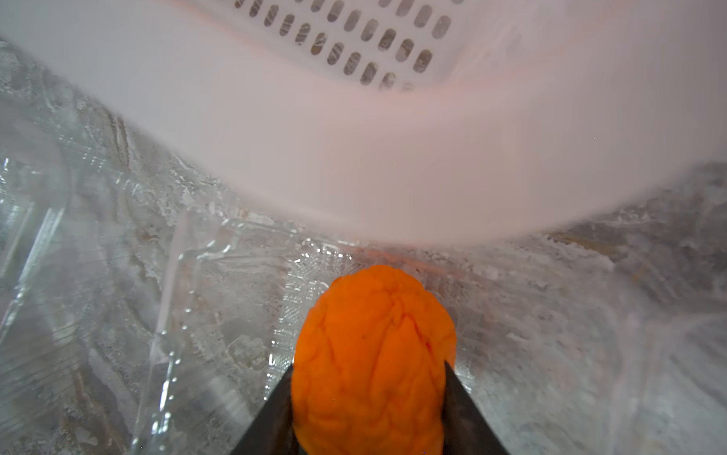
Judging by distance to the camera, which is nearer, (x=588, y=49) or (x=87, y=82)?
(x=588, y=49)

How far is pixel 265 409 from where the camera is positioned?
73mm

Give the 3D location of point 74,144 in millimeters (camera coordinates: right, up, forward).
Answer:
(-170, 45, 156)

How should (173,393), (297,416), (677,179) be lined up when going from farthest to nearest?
1. (173,393)
2. (677,179)
3. (297,416)

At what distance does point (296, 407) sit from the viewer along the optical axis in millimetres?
75

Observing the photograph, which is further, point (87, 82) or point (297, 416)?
point (87, 82)

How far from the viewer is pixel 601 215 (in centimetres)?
11.5

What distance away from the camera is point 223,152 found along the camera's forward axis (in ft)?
0.466

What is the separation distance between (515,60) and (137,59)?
200 mm

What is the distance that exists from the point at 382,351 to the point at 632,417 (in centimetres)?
12.4

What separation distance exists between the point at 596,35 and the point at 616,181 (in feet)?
0.197

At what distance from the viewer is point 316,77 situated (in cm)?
13.4

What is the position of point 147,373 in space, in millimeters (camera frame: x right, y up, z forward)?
(-121, -76, 150)

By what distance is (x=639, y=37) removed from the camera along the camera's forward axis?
113 millimetres

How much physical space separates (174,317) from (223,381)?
0.042 meters

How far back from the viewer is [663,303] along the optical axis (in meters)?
0.112

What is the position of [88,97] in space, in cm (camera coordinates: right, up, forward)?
(-16.1, 7.1, 15.5)

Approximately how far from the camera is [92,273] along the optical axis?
0.507ft

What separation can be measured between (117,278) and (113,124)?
0.083 meters

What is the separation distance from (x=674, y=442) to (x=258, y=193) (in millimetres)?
212

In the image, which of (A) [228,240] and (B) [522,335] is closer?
(B) [522,335]

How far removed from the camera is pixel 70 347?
0.157 meters

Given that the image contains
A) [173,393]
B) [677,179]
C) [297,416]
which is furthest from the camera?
[173,393]
